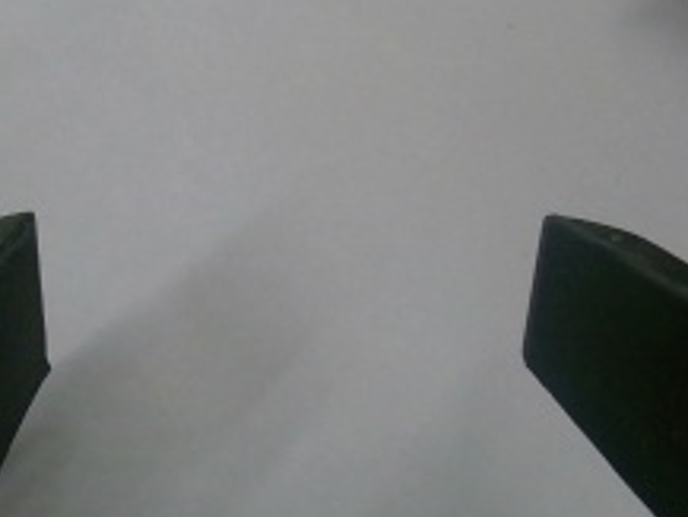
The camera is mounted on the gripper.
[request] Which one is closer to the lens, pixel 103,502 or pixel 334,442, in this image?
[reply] pixel 103,502
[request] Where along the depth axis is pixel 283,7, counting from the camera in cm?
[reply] 20.4cm
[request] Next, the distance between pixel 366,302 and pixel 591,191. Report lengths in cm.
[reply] 9.6cm
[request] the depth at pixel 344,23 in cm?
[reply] 21.3cm
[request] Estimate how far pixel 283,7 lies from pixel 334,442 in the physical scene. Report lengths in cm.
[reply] 12.9cm
